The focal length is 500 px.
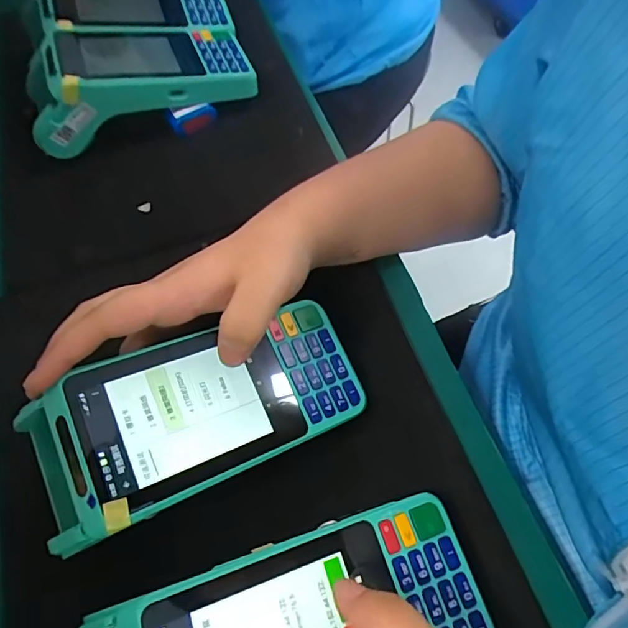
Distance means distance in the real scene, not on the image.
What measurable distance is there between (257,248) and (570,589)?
9.95 inches

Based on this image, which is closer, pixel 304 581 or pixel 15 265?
pixel 304 581

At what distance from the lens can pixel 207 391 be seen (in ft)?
0.81

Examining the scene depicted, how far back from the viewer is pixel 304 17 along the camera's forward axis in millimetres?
622

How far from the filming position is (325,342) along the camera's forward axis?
0.28m

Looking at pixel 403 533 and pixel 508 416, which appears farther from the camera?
pixel 508 416

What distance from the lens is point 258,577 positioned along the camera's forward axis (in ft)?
0.66

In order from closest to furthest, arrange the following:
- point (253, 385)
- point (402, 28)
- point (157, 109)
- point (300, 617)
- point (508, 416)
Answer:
1. point (300, 617)
2. point (253, 385)
3. point (508, 416)
4. point (157, 109)
5. point (402, 28)

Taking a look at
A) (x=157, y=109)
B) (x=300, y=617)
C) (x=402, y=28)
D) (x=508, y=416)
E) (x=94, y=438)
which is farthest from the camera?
(x=402, y=28)

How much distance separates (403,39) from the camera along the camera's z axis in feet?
2.22

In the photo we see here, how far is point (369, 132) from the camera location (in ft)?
2.65

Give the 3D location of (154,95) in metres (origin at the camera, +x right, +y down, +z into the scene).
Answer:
(-0.119, -0.163, 0.371)

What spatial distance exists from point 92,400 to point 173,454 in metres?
0.04

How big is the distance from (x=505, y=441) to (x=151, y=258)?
10.43 inches

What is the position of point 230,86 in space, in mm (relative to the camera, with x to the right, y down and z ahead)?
(-65, -178, 389)

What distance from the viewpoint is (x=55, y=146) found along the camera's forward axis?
0.37m

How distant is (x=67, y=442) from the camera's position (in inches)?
8.68

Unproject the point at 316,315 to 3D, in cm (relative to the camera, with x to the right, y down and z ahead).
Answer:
(0.1, 0.1, 28.2)

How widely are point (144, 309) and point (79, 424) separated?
0.192 feet

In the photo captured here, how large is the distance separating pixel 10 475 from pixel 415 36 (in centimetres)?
69.4

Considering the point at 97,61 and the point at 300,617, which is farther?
the point at 97,61

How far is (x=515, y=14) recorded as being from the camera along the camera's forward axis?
1.62m

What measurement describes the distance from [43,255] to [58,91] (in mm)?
115
